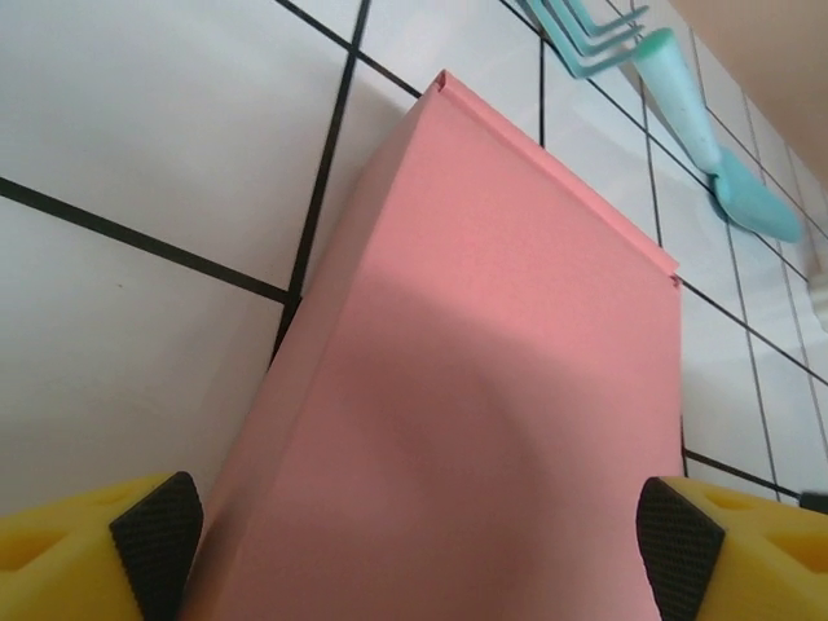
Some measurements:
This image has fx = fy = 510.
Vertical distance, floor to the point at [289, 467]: 3.0 cm
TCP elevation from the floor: 4.2 cm
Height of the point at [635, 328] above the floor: 3.8 cm
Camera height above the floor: 12.1 cm
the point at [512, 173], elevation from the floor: 3.6 cm
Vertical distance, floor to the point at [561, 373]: 3.6 cm
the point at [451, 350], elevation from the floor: 3.4 cm
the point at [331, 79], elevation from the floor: 0.0 cm
